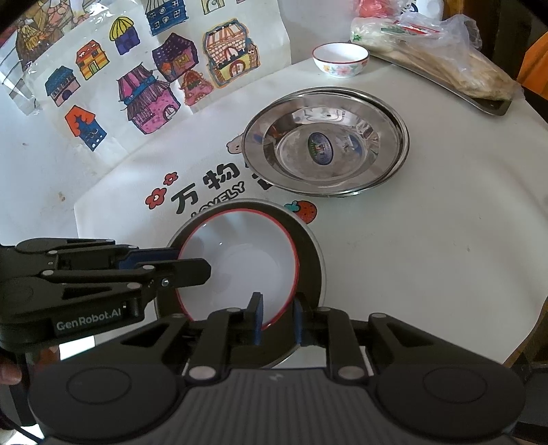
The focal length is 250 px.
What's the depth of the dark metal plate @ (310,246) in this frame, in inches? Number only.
5.9
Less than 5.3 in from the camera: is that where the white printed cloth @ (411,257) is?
no
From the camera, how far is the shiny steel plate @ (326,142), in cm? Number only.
25.9
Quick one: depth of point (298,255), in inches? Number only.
5.9
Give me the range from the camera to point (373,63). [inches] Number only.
13.0
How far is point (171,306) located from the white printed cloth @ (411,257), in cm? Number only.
19.3
